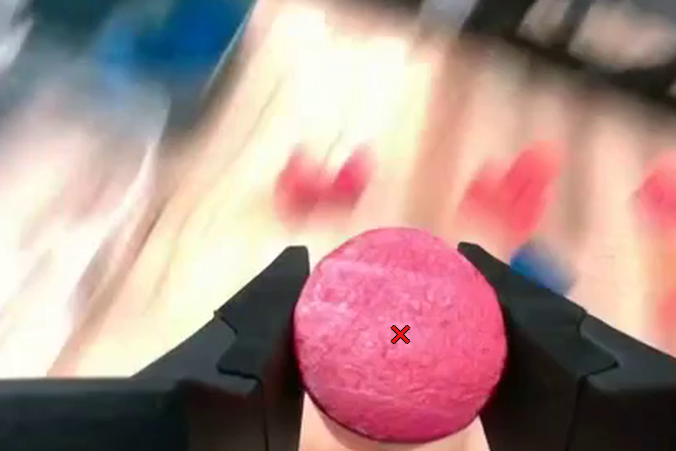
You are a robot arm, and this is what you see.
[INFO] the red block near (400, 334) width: 30 millimeters
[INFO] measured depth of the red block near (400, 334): 74 millimeters
